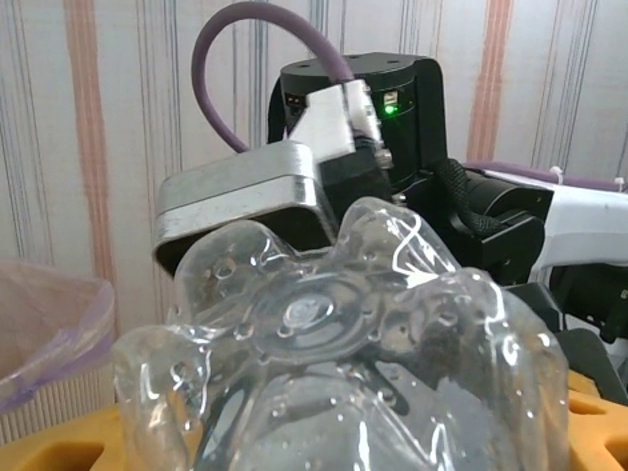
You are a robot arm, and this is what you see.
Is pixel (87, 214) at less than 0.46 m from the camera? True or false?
False.
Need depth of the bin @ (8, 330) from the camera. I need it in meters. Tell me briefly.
Depth: 0.62 m.
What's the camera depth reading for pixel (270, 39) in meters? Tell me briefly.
Looks like 0.66 m.
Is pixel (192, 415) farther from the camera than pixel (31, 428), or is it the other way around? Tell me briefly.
Pixel (31, 428), by depth.
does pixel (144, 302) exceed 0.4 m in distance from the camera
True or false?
True.
